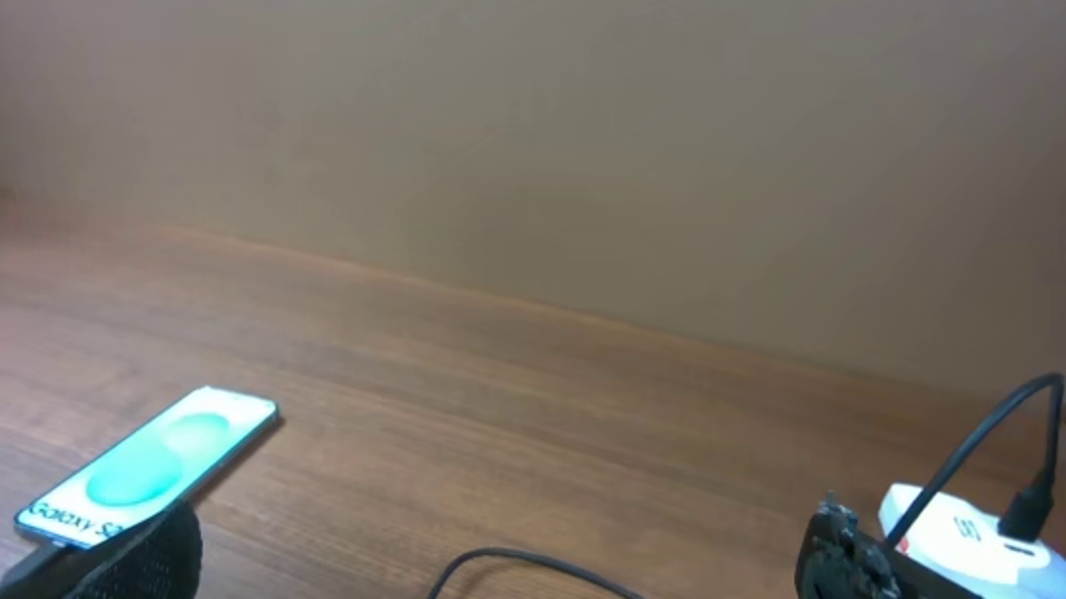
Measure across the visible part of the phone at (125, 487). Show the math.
True size ~ 14.4 cm
Endpoints: (51, 540), (255, 397)
Apparent size = sqrt((255 - 51)**2 + (540 - 397)**2) = 249 px
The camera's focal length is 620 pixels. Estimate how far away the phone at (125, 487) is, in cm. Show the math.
Distance = focal length * true size / apparent size = 620 * 14.4 / 249 = 35.9 cm
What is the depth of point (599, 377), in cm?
52.8
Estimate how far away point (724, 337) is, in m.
0.617
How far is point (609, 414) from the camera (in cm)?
47.9
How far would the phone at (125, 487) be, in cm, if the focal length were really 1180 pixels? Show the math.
Distance = focal length * true size / apparent size = 1180 * 14.4 / 249 = 68.2 cm
